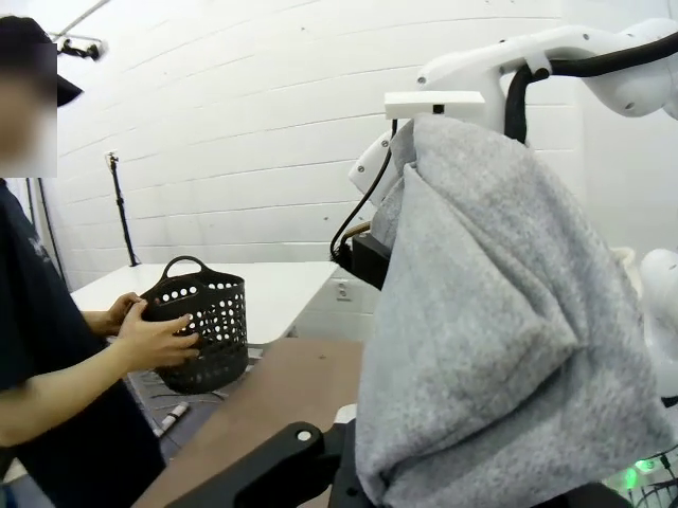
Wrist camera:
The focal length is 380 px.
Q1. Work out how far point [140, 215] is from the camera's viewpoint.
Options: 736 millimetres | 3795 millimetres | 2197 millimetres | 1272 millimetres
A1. 2197 millimetres

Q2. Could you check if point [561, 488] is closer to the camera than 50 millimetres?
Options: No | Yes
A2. No

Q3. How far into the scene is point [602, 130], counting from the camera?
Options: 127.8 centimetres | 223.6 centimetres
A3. 127.8 centimetres

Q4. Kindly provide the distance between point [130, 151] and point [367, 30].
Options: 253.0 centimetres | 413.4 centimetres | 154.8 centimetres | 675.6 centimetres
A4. 154.8 centimetres

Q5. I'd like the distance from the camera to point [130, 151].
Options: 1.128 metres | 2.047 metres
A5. 2.047 metres

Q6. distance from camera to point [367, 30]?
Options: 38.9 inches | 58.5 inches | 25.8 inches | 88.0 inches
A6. 58.5 inches

